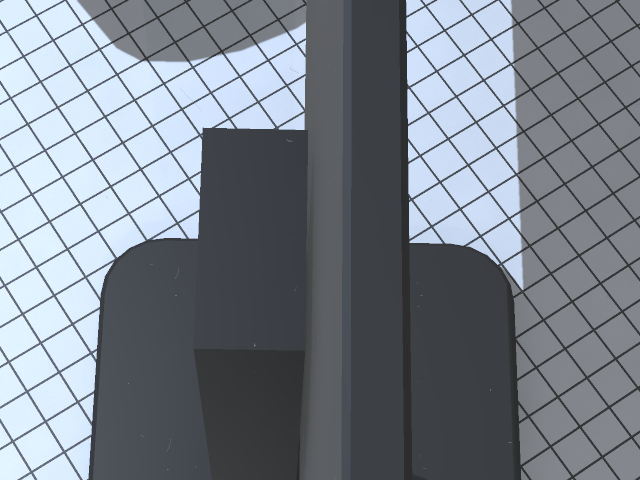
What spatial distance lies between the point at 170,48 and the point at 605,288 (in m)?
0.22

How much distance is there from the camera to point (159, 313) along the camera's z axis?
0.64 m

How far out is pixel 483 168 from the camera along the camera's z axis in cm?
68.1

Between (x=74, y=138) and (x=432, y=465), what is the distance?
0.21 m

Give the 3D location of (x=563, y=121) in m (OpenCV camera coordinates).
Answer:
(0.107, -0.052, 0.690)

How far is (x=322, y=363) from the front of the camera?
0.26 meters

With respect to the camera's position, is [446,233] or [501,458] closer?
[501,458]

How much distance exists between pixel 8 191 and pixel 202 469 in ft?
0.49

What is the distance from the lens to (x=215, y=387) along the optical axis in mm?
380

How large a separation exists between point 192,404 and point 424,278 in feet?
0.36

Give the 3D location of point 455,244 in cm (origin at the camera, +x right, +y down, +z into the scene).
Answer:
(5.7, 0.2, 65.8)

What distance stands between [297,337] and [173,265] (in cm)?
30.0

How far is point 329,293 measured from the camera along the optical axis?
233 mm

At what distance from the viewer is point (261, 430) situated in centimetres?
41.6

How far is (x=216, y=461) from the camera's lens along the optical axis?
17.59 inches

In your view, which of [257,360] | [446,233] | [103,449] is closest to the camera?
[257,360]

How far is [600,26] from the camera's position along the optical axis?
0.71 meters

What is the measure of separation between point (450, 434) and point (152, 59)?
0.21 metres

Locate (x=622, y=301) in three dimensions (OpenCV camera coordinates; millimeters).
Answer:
(127, 26, 659)

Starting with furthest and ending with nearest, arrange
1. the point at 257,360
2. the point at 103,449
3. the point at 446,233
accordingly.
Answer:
the point at 446,233 → the point at 103,449 → the point at 257,360

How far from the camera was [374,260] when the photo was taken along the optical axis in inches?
7.32

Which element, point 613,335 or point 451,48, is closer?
point 613,335
